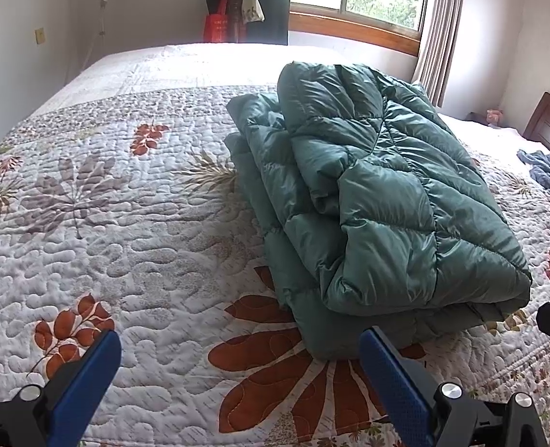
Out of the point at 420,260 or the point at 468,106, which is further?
the point at 468,106

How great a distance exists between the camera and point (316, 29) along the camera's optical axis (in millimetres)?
1698

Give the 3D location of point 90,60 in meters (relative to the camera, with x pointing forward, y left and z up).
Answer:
(1.429, 1.131, 1.081)

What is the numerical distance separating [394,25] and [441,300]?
7.959ft

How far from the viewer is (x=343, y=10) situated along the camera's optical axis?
1699 mm

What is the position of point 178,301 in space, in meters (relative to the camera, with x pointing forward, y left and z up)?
(0.223, 0.077, -0.062)

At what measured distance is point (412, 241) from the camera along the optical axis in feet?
0.53

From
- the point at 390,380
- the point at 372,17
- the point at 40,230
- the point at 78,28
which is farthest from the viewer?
the point at 372,17

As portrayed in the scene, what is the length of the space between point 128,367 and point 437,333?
0.23 m

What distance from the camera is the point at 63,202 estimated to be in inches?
11.64

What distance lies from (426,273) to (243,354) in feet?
0.44

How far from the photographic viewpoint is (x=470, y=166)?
24.3cm

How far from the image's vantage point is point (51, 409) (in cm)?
5.0

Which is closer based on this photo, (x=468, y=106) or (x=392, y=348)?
(x=392, y=348)

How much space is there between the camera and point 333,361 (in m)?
0.20

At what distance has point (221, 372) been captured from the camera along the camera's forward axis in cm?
18.5

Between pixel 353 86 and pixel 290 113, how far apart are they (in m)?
0.07

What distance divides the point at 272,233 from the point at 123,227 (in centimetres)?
15.9

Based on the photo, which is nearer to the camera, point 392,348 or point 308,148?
point 392,348

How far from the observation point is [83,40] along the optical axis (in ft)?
4.38

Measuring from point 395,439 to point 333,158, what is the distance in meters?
0.20

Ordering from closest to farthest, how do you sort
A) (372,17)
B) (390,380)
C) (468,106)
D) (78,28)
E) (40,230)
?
1. (390,380)
2. (40,230)
3. (78,28)
4. (372,17)
5. (468,106)

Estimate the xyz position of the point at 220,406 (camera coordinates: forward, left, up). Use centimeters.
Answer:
(16.7, 3.3, -12.0)
